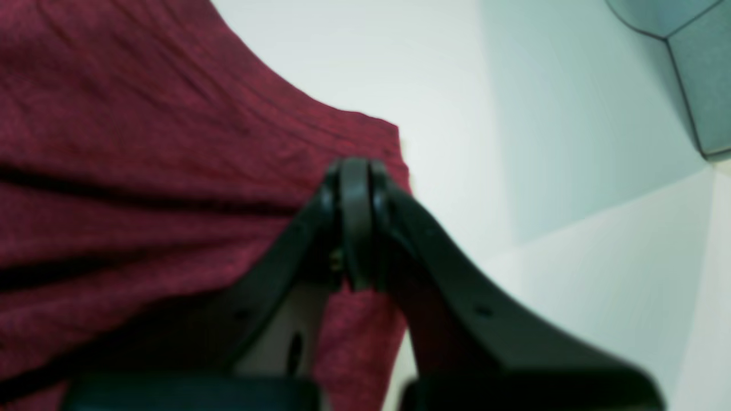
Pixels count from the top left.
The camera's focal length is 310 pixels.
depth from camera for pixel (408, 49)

17.8 centimeters

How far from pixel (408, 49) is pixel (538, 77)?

9.2 centimeters

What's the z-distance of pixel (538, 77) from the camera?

20.3 centimeters

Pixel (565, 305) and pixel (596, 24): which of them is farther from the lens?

pixel (596, 24)

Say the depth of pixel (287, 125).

14.6 centimeters

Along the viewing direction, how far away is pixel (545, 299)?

16.7 centimeters

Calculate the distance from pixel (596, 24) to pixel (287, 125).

24.8 centimeters

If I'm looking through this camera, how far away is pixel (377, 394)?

13.2 centimeters

